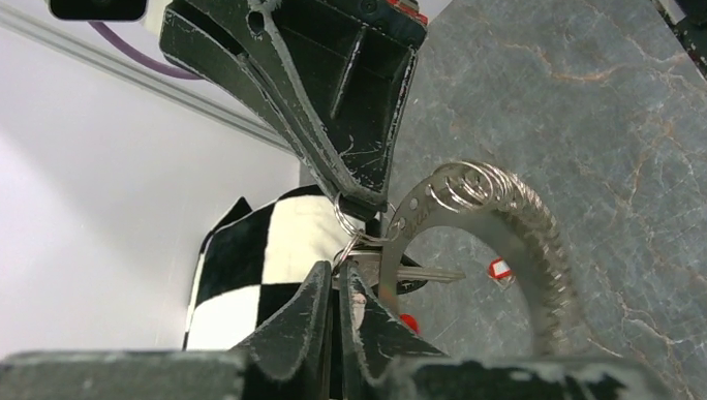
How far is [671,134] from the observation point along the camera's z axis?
0.41 meters

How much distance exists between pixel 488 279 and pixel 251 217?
376 mm

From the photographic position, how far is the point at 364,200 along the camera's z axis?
143 millimetres

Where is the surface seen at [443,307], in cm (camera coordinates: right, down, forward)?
(11.2, 13.4, 55.5)

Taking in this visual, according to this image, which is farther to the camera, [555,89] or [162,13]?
[555,89]

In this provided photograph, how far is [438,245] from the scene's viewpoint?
0.60 metres

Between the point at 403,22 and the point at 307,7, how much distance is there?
3.9 centimetres

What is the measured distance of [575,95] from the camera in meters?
0.51

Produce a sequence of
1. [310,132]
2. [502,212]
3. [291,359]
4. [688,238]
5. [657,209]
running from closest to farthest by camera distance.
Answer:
1. [291,359]
2. [310,132]
3. [502,212]
4. [688,238]
5. [657,209]

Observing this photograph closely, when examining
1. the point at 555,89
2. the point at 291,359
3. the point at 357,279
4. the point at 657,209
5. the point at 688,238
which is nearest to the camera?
the point at 291,359

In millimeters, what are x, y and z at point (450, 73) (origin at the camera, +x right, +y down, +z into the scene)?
(150, -197, 710)

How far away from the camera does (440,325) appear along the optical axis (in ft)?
1.80

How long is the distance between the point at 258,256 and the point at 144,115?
1.504 ft

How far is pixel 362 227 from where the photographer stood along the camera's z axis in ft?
0.51

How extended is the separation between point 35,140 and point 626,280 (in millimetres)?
869

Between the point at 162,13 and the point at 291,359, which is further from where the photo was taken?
the point at 162,13

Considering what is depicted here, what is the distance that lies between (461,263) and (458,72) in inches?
12.07

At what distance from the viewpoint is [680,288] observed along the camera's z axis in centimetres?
36.2

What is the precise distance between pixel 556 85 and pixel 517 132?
0.07m

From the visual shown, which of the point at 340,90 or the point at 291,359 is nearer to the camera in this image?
the point at 291,359

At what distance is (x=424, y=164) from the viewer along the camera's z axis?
68.7cm

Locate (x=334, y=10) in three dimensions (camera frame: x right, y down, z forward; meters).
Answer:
(-0.008, -0.074, 0.177)

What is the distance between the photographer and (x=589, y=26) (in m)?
0.53
